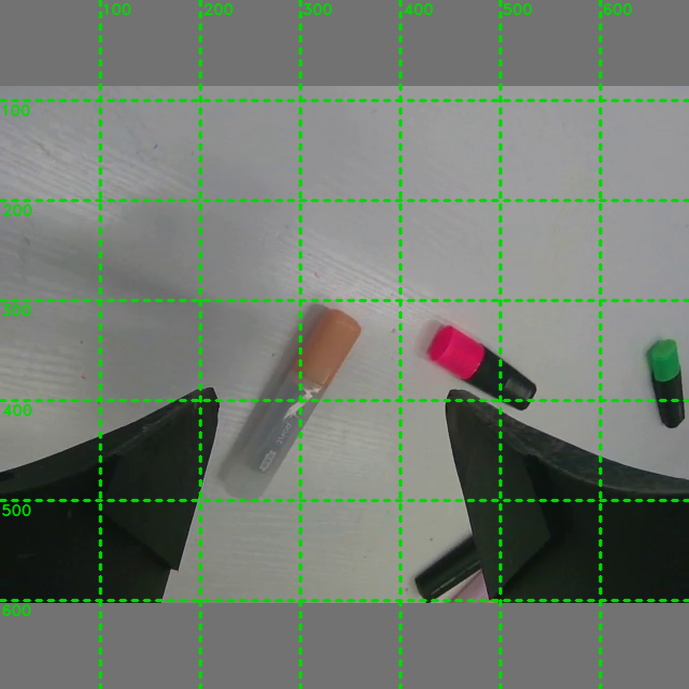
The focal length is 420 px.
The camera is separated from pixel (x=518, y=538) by 3.5 in.
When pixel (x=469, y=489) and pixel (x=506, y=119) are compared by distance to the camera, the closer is pixel (x=469, y=489).
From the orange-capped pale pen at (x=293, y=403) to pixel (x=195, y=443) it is 4.3 in.
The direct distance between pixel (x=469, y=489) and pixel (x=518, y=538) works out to 1.3 in.
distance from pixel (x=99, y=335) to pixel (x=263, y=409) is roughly 3.6 in
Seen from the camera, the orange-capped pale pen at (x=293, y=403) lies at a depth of 9.4 in.
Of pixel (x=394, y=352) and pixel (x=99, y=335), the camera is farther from pixel (x=394, y=352).
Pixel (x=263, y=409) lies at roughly 9.4 in from the camera.
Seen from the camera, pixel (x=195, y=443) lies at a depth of 5.1 in.
